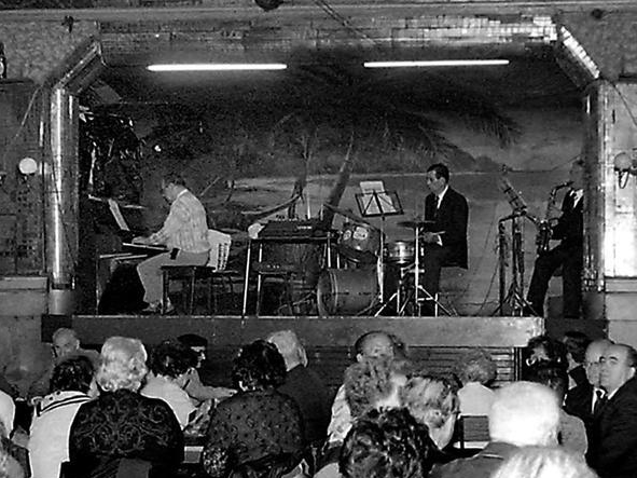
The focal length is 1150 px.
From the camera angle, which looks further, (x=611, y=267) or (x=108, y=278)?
(x=108, y=278)

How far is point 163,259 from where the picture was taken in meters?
12.7

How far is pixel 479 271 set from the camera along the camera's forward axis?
1561cm

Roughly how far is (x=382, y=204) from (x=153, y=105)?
11.3 feet

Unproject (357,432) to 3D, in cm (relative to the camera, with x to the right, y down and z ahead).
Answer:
(10, 51, 306)

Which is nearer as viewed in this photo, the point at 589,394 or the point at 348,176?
the point at 589,394

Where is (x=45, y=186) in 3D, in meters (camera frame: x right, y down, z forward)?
(-2.75, -0.53, 11.43)

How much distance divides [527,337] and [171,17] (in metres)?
4.76

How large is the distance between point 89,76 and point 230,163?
442cm

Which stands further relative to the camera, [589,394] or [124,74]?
[124,74]

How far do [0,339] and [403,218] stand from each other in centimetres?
642

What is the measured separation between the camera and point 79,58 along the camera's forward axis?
11604mm

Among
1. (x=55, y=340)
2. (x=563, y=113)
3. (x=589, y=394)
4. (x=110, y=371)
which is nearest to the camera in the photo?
(x=110, y=371)

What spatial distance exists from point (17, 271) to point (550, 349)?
620cm

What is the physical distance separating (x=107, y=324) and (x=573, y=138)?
7.55 meters

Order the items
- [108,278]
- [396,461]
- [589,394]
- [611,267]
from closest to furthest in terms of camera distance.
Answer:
[396,461], [589,394], [611,267], [108,278]

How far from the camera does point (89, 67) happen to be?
1171 cm

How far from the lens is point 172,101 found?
1573 centimetres

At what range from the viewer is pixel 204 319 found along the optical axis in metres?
10.8

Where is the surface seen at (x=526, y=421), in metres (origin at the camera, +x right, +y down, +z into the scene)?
(0.67, 0.59, 3.71)

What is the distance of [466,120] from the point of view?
15.8 metres

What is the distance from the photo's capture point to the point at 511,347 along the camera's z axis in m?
10.8

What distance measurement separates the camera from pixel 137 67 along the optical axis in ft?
43.0
